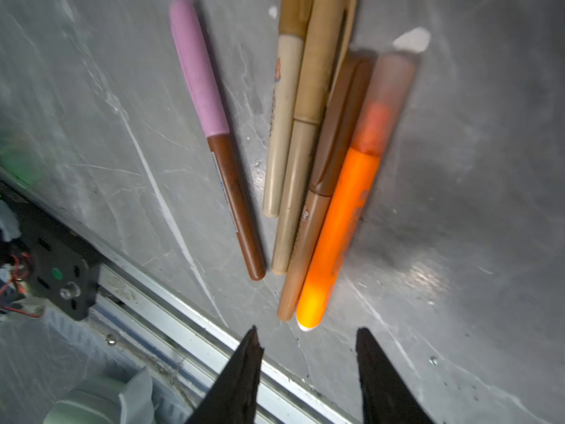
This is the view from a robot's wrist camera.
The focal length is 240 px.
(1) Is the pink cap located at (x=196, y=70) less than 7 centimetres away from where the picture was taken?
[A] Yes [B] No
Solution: B
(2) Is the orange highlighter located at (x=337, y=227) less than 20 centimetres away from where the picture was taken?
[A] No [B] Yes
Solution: B
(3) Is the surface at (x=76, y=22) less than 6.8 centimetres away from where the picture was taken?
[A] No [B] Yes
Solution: A
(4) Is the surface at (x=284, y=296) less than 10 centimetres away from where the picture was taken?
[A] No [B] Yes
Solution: A
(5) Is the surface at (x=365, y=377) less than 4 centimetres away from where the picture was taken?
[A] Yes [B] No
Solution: B
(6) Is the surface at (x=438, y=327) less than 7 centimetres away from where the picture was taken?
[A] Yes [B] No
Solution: B
